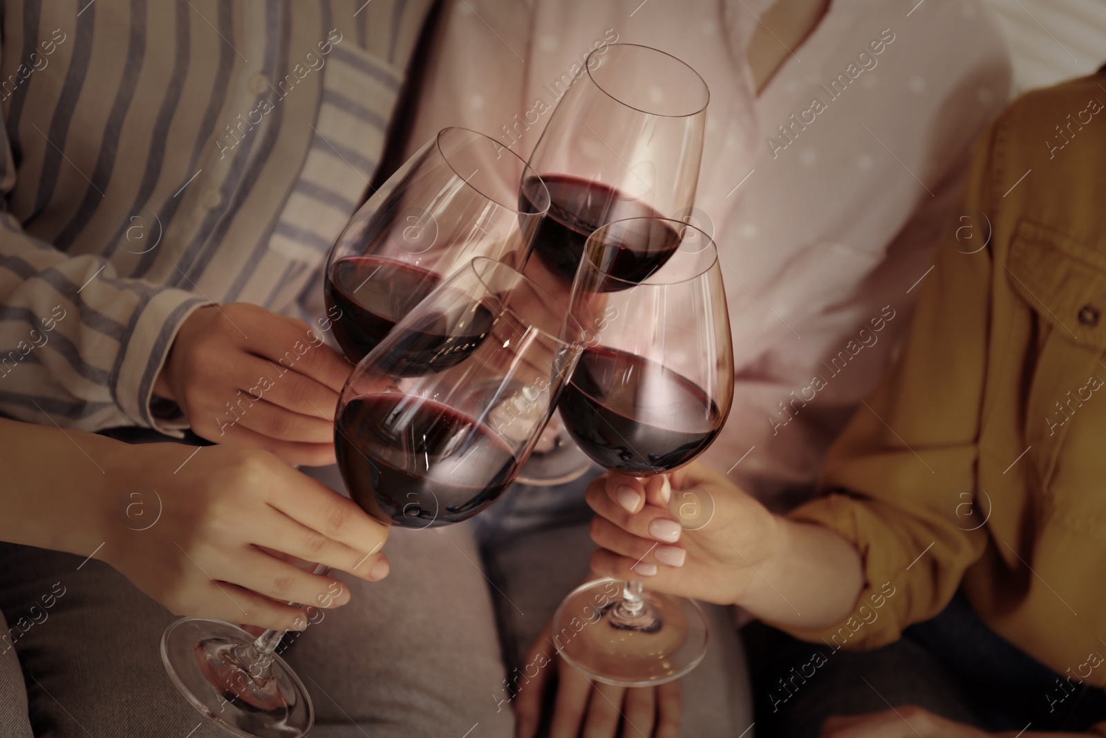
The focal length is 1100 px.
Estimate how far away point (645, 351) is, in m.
0.47
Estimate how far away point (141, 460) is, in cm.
49.1
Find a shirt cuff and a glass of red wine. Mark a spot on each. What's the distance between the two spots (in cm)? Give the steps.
Shirt cuff: at (876, 575), depth ~ 66.3 cm
Glass of red wine: at (643, 424), depth ~ 47.3 cm
Gap in the image plane ~ 18.6 cm
Depth gap = 66.3 - 47.3 = 19.0 cm
Straight-line distance = sqrt(gap in the image plane**2 + depth gap**2) = sqrt(18.6**2 + 19.0**2) = 26.6 cm
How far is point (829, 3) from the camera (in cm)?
71.0
